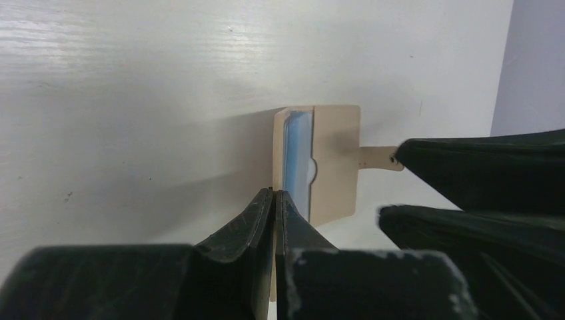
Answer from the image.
Between the surface at column 56, row 35 and the surface at column 172, row 204, the more distant from the lens is the surface at column 172, row 204.
The surface at column 215, row 118 has a depth from the camera of 176 mm.
Out of the surface at column 186, row 209 and the surface at column 112, row 176, the one further from the camera is the surface at column 186, row 209.
Along the camera's viewing axis, the surface at column 244, row 71 is 182 mm out.
From where the picture was taken, the surface at column 370, row 237 is about 326 mm away.
Measured point to point, the surface at column 186, row 209 and the surface at column 370, row 237 are 224 mm apart.
